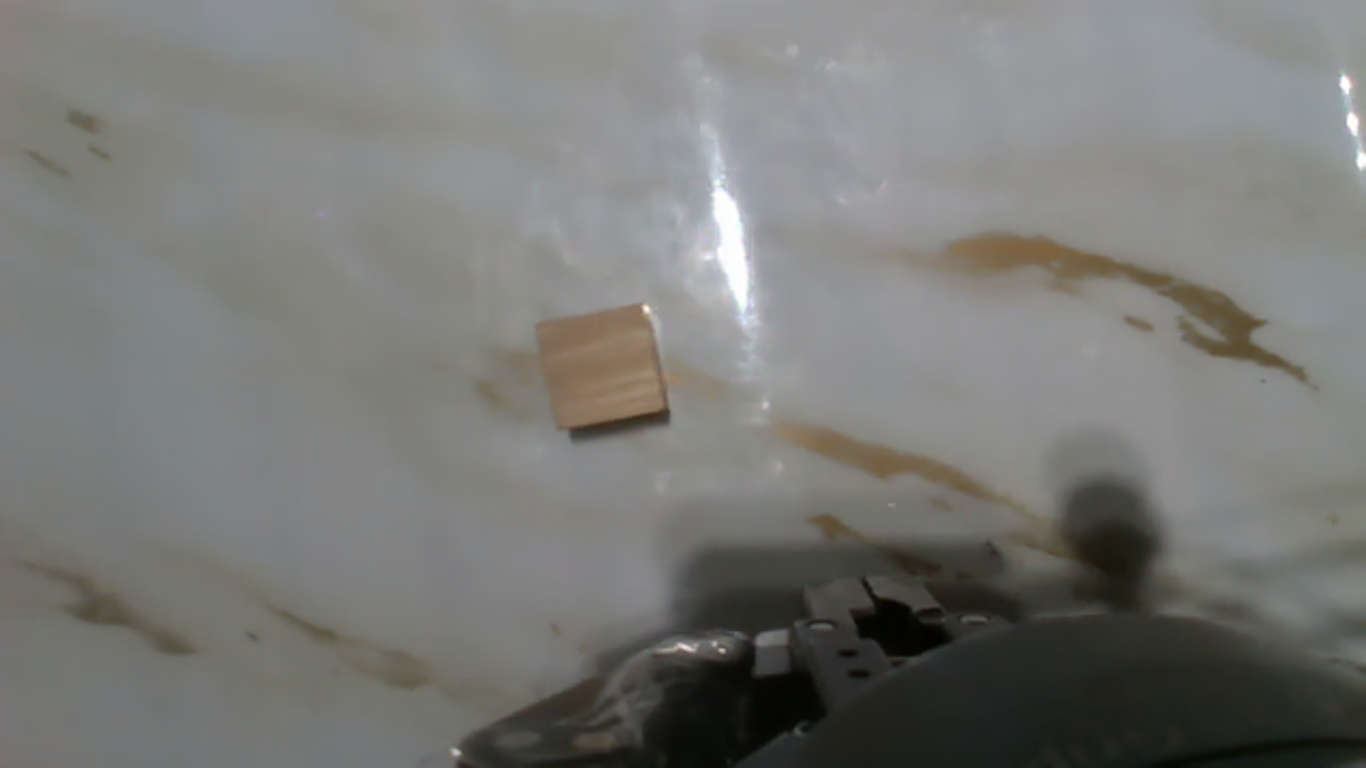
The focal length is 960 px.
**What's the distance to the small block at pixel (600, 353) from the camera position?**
Around 25.7 cm

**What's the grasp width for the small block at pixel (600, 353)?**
Around 3.0 cm

